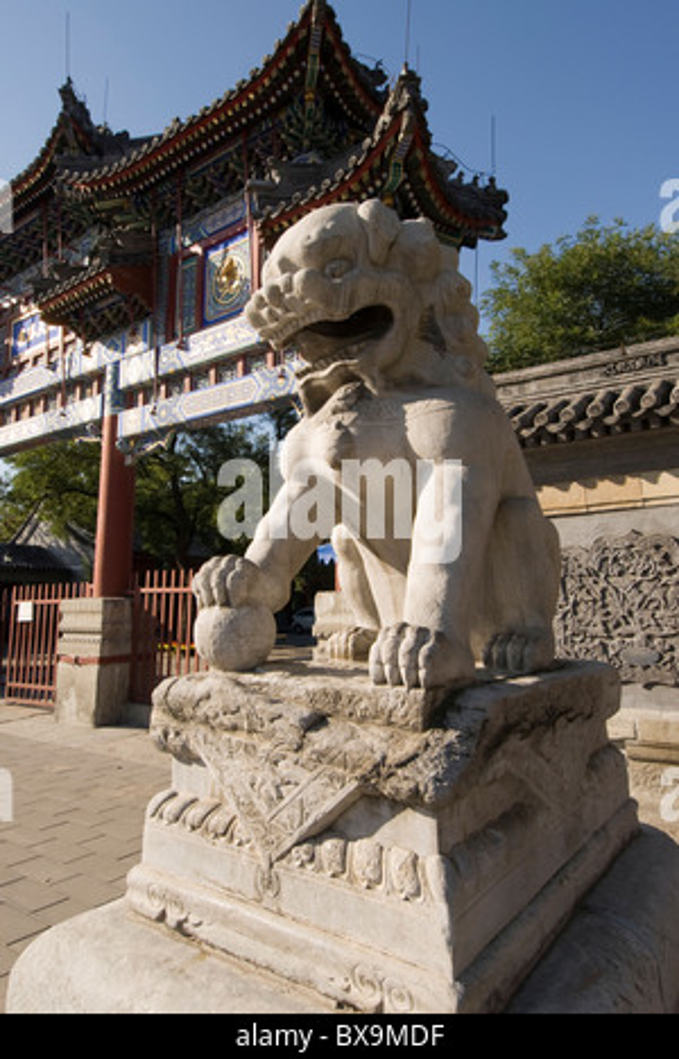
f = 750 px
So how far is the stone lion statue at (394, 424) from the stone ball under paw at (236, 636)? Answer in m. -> 0.73
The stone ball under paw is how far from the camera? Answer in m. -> 2.01
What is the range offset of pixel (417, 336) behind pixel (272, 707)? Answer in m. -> 0.40
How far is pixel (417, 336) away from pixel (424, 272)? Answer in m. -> 0.18
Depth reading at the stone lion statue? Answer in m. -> 2.09
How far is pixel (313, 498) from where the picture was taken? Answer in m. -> 2.24
